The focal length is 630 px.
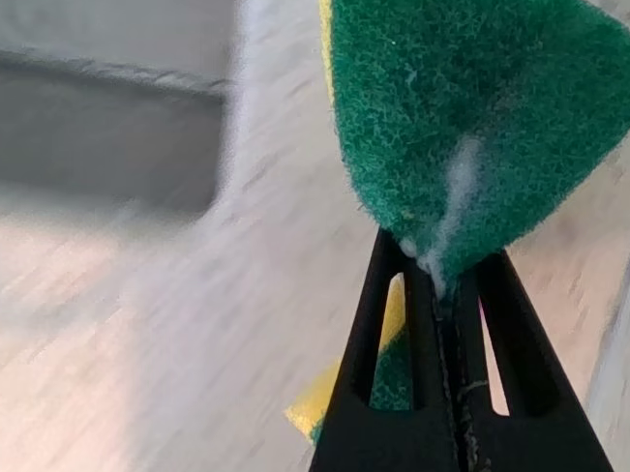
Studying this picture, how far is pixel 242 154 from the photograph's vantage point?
15.1 cm

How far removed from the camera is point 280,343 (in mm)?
164

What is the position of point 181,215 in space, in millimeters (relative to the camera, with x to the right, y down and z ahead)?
(-32, -5, 157)

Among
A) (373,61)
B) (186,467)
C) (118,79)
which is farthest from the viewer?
(186,467)

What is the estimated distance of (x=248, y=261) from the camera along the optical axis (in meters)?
0.158

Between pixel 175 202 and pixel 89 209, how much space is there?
0.021m

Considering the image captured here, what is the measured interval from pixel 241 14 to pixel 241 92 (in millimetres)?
17

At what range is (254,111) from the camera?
0.486 feet

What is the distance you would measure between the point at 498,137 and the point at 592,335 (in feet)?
0.265

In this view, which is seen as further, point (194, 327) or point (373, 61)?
point (194, 327)

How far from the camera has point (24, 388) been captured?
6.77 inches

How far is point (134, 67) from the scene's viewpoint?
0.152 metres

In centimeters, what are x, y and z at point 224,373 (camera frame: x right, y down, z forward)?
(-2.4, 3.6, 16.7)

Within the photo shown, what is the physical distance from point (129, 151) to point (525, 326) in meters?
0.105

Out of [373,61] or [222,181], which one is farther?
[222,181]

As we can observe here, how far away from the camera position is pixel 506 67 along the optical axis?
3.92 inches

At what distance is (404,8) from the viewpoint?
0.098 meters
